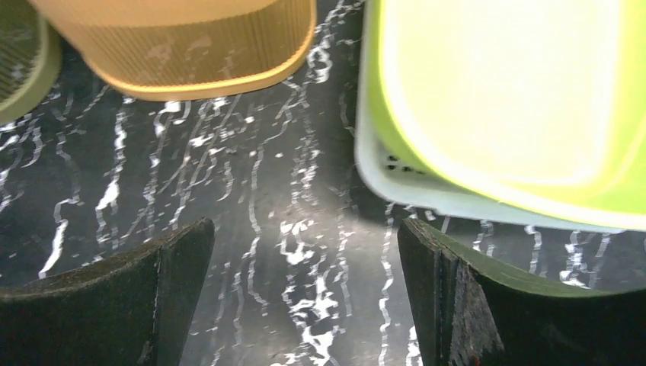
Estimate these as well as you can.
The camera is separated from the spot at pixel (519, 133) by 27.8 centimeters.
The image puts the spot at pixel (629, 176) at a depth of 26.9 centimeters.
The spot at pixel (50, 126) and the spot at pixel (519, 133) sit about 44.2 centimeters from each other.
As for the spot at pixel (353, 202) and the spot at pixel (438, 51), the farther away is the spot at pixel (353, 202).
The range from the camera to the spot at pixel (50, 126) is 32.6 centimeters.
